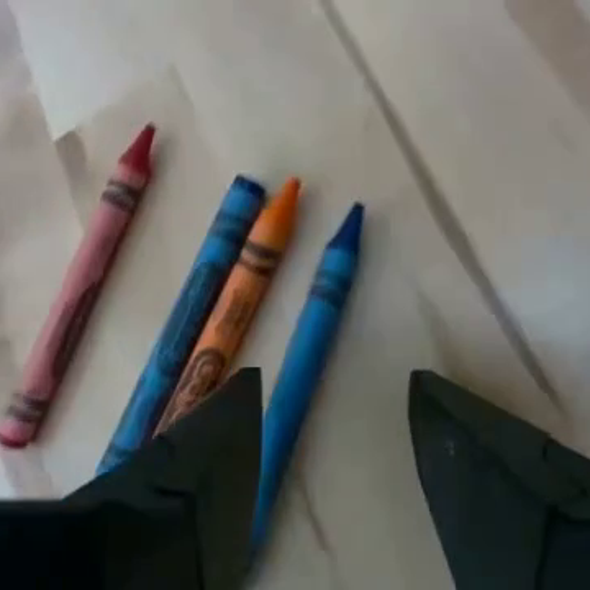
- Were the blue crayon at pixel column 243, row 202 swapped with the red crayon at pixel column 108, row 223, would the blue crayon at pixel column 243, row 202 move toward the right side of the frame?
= no
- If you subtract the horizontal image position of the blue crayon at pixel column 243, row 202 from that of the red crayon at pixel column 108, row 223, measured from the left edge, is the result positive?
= no
